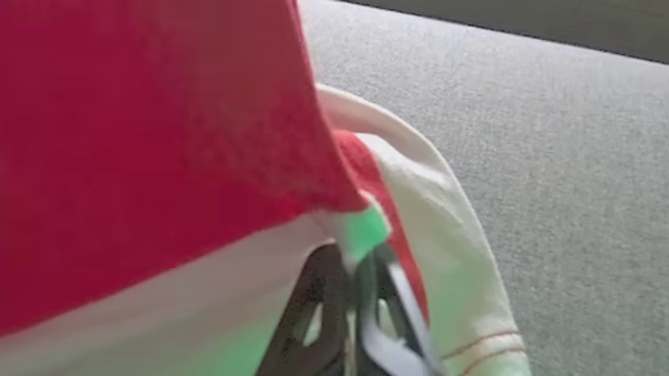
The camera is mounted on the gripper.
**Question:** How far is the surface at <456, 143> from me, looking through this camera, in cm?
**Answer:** Approximately 22.8 centimeters

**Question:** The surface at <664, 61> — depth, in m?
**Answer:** Approximately 0.442 meters

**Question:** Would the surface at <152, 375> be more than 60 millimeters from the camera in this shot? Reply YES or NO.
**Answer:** YES

